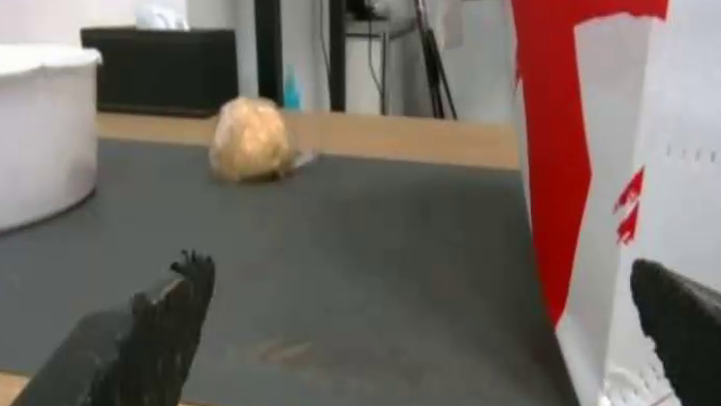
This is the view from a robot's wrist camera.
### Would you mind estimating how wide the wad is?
I'd estimate 8.1 centimetres.

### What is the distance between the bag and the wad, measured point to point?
Straight line: 40.0 centimetres.

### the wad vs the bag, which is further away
The wad, I'd say.

